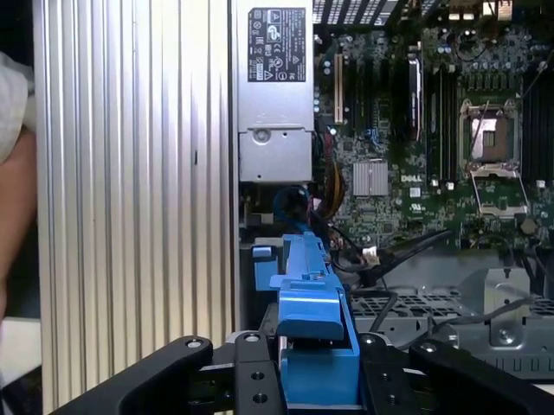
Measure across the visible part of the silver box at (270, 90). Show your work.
True span: about 6.4 cm
Opposite edges: (237, 91), (312, 90)
Span in the image = sqrt((312 - 237)^2 + (91 - 90)^2) = 75 px
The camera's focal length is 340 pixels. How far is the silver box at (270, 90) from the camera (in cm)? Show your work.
Distance from the camera = focal length * true span / span in the image = 340 * 6.4 / 75 = 29.0 cm
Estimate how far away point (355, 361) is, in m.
0.10
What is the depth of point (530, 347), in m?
0.36
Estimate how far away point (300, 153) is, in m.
0.30
